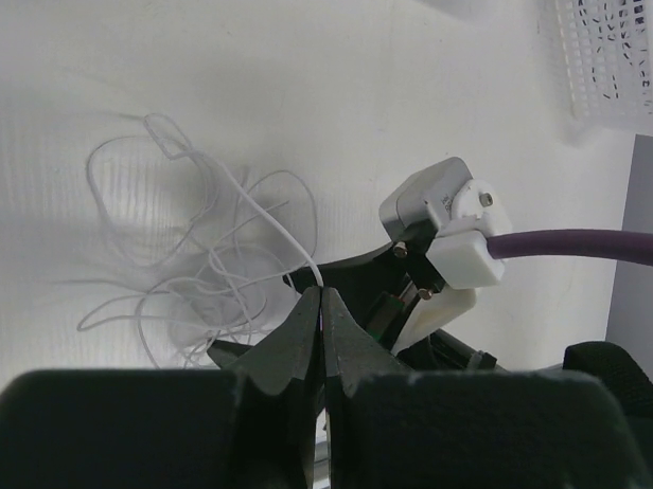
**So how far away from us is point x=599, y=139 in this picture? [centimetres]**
About 56.7 cm.

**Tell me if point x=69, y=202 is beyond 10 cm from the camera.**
Yep.

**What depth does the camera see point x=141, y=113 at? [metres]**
About 0.248 m.

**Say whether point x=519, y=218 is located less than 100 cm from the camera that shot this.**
Yep.

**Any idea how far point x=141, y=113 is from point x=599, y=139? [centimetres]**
About 58.4 cm.

